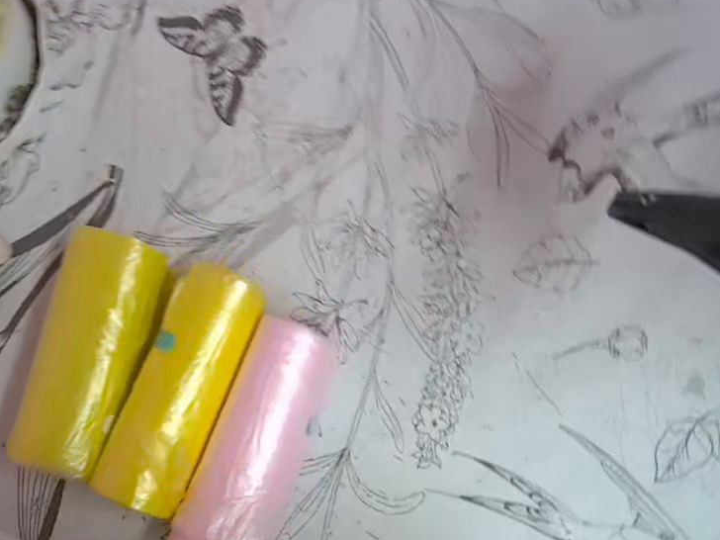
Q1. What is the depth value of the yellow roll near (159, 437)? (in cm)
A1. 35.5 centimeters

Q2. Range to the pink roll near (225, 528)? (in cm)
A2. 34.4 centimeters

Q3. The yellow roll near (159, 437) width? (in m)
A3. 0.048 meters

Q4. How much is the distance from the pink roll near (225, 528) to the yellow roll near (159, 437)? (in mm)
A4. 57 millimeters

